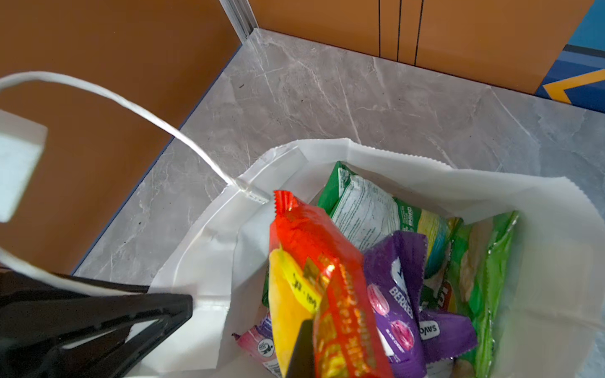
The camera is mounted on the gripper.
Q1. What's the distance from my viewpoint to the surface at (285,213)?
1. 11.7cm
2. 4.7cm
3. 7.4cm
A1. 1

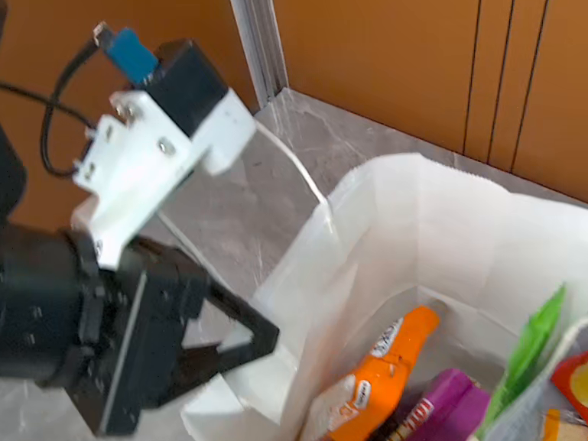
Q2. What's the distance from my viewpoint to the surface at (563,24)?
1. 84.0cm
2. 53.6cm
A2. 2

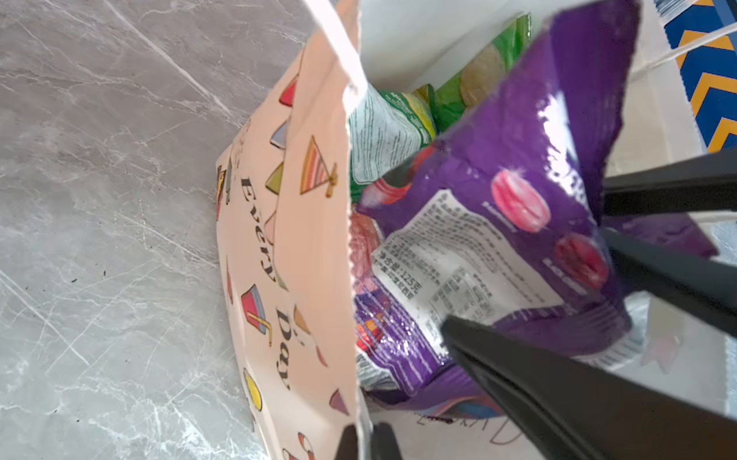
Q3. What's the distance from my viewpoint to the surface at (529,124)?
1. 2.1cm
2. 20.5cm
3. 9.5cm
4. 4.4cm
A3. 3

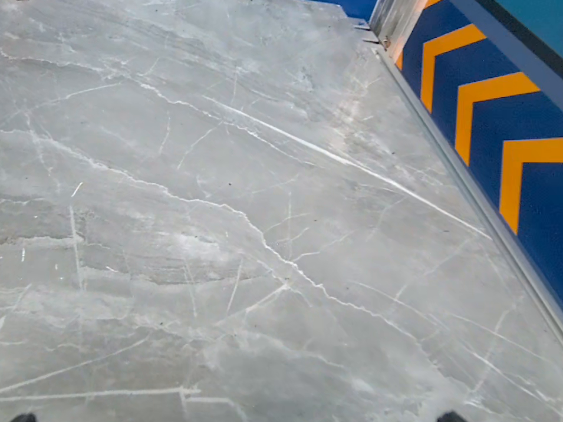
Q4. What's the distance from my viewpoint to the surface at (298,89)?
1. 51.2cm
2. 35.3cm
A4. 2

